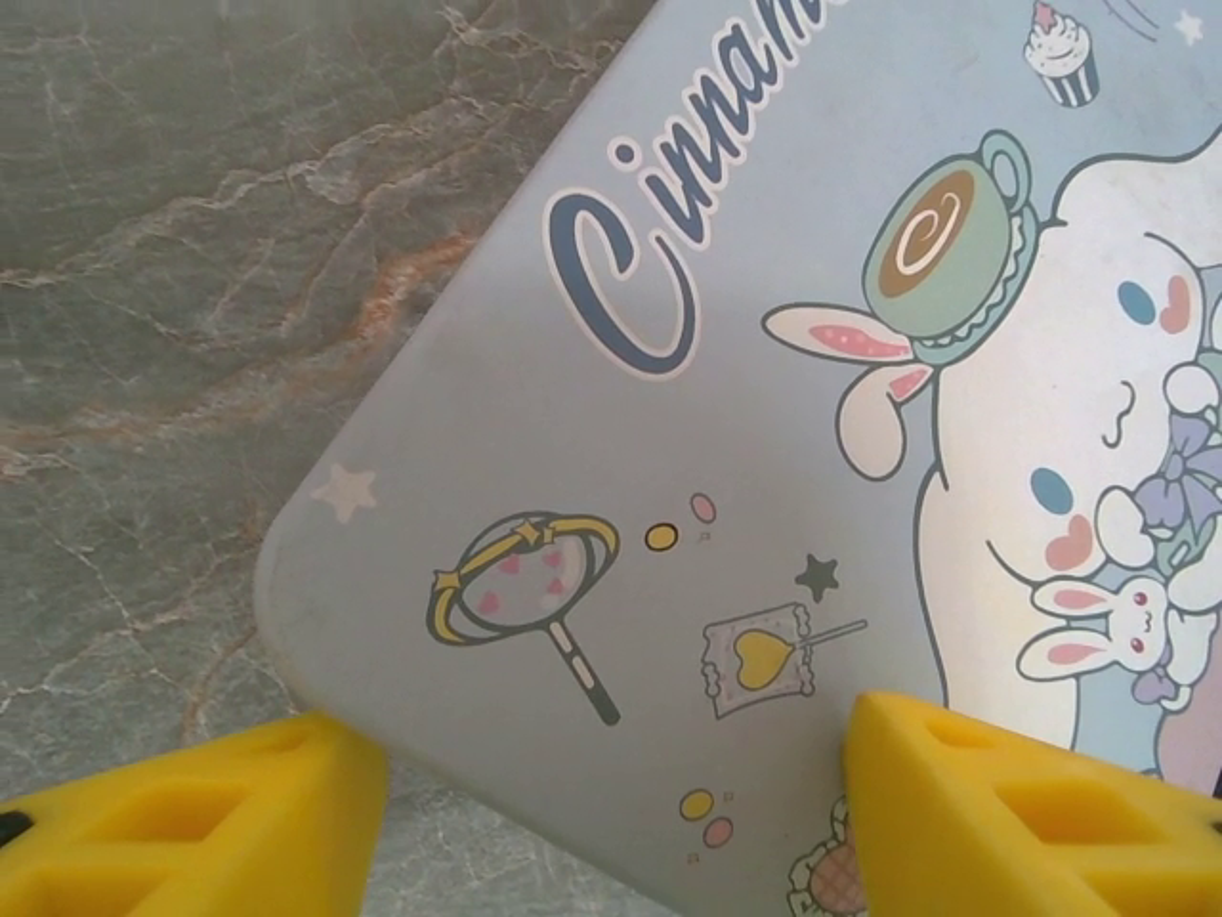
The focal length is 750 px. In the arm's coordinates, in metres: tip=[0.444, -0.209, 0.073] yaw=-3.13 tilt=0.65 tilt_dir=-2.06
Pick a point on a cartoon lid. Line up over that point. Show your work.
Cartoon lid: pixel (764, 383)
Spot straight below the gripper: (611, 738)
Error right in the picture: about 0.017 m
Error up in the picture: about 0.044 m
Picture right, in the arm's axes = (cos(yaw), sin(yaw)) = (cos(-3.13), sin(-3.13)) = (-1.000, -0.012)
Picture up, in the arm's axes = (-sin(yaw), cos(yaw)) = (0.012, -1.000)
Move = error right * picture right + error up * picture up = 0.017 * (-1.000, -0.012) + 0.044 * (0.012, -1.000) = (-0.016, -0.044) m
Goal = tip + move = (0.444, -0.209) + (-0.016, -0.044) = (0.428, -0.253) m
Length of the move = sqrt((-0.016)^2 + (-0.044)^2) = 0.047 m
Lined up before moving (within 0.02 m)? 0.047 >= 0.02, so no
